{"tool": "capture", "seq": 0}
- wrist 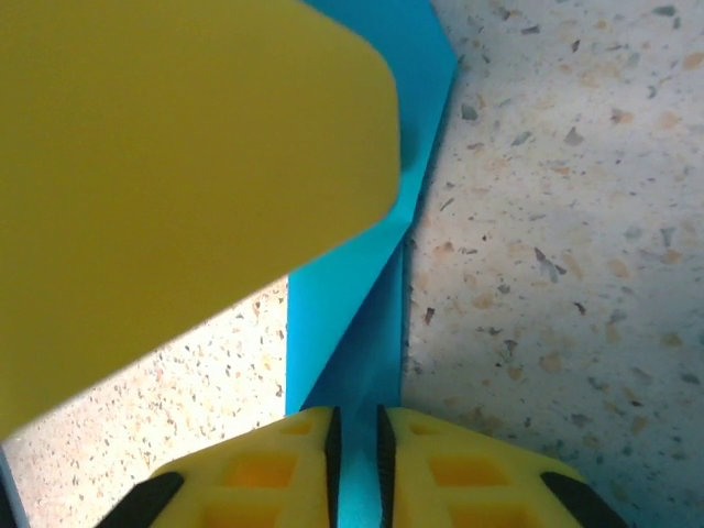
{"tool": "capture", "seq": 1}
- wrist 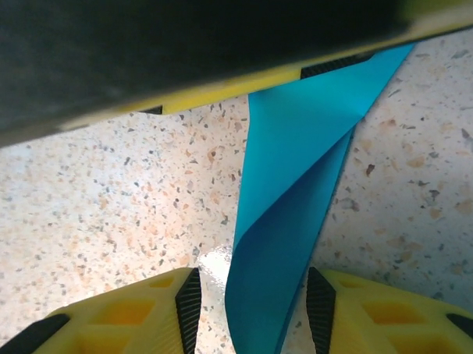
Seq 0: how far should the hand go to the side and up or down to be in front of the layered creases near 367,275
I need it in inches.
0.1 inches right, 1.0 inches up
